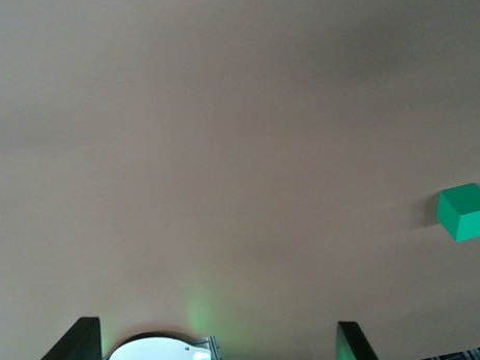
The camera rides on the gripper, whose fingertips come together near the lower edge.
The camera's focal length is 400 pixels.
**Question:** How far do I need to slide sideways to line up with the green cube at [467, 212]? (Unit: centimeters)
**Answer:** 28.8 cm right

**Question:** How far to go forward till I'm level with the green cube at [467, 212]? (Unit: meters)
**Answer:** Approx. 0.336 m

